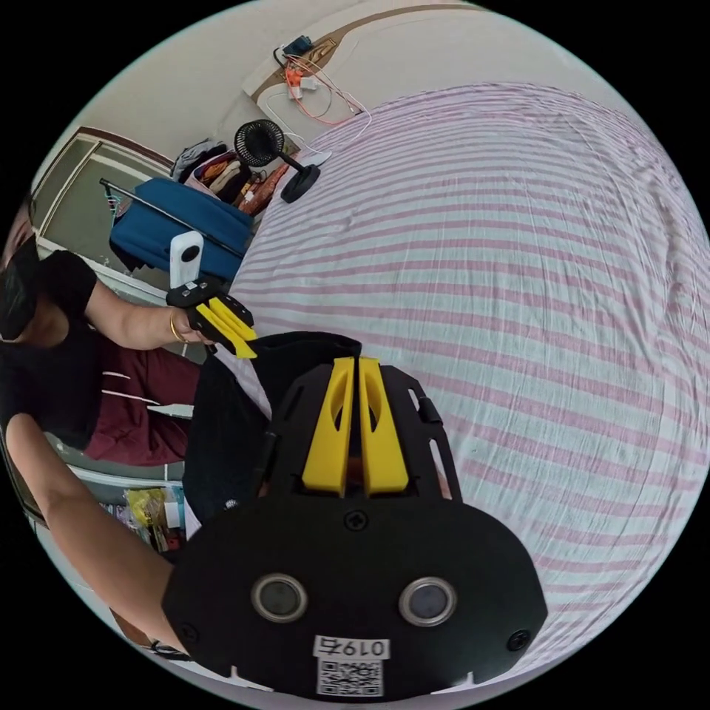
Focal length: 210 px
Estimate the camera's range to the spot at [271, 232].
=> 65.5cm from the camera.
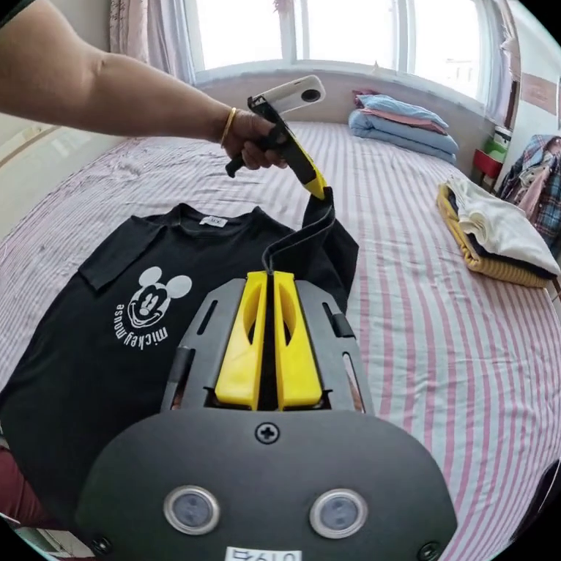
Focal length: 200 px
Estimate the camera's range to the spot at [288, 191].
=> 59.7cm from the camera.
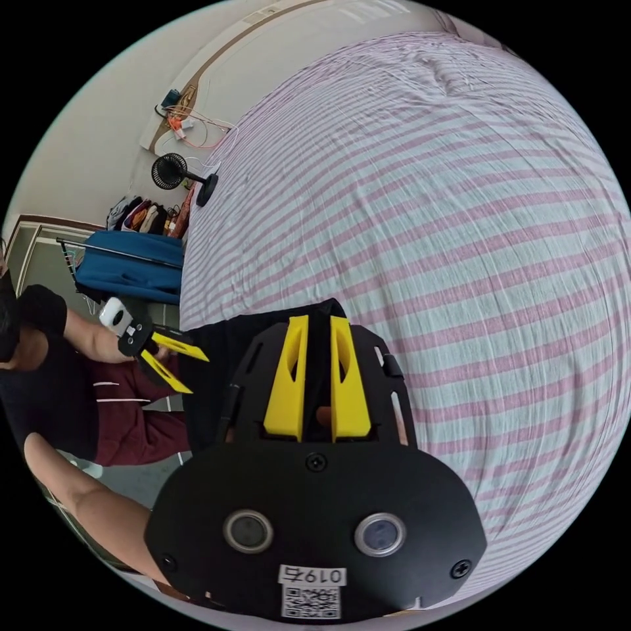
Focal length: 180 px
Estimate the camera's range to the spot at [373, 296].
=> 22.5cm from the camera.
